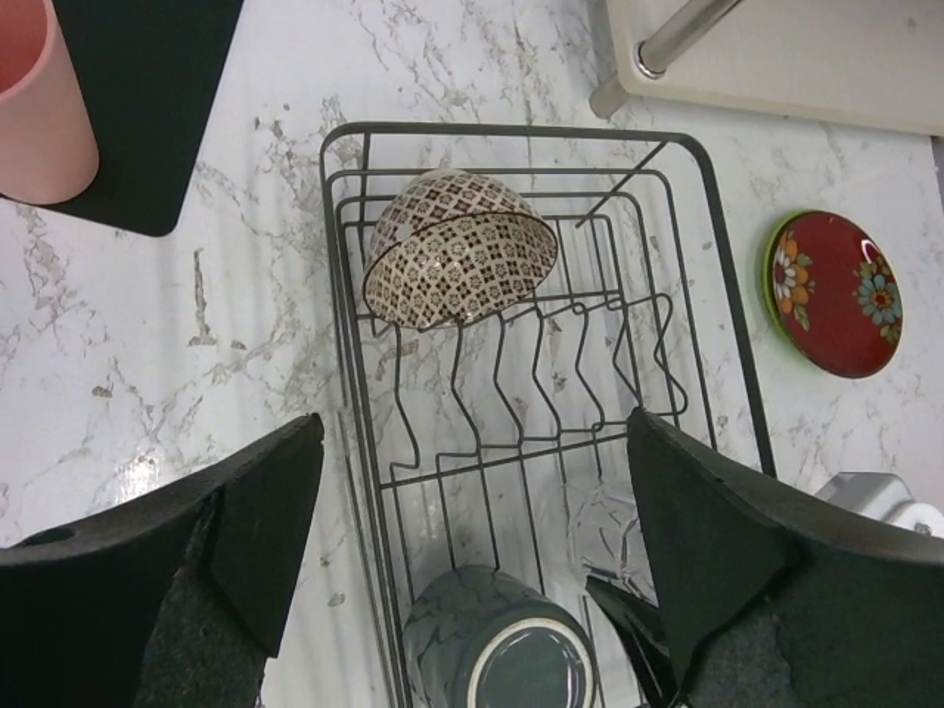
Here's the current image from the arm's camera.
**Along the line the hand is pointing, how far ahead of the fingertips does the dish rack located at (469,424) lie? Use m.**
0.145 meters

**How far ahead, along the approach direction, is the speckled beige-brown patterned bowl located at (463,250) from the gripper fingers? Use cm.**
16.3 centimeters

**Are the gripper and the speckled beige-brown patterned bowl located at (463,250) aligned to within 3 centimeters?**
No

